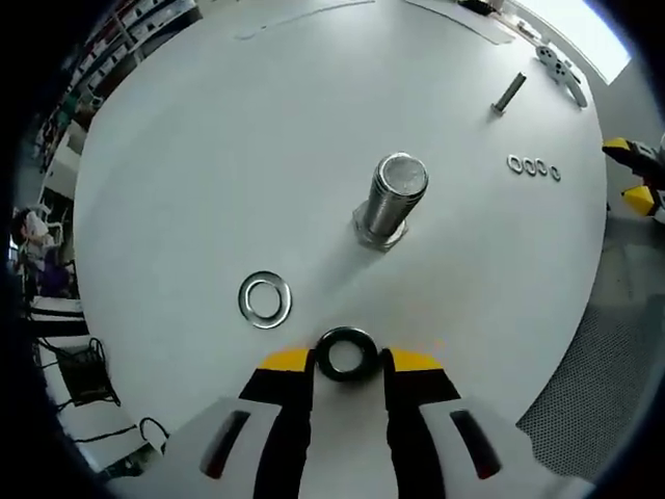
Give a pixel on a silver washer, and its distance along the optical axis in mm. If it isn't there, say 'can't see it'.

(265, 299), 130 millimeters

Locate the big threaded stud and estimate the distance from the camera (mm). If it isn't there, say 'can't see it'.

(392, 202), 76 millimeters

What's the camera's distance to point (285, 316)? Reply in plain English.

I'd say 127 millimeters.

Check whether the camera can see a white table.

Yes.

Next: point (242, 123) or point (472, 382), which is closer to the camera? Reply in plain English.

Point (472, 382) is nearer.

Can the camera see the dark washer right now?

Yes.

